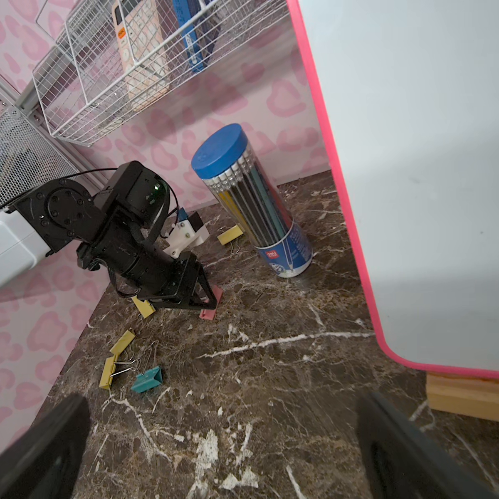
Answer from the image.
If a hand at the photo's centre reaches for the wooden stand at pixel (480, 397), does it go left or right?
Right.
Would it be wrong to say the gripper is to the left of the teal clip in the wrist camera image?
Yes.
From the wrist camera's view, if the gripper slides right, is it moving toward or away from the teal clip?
Away from.
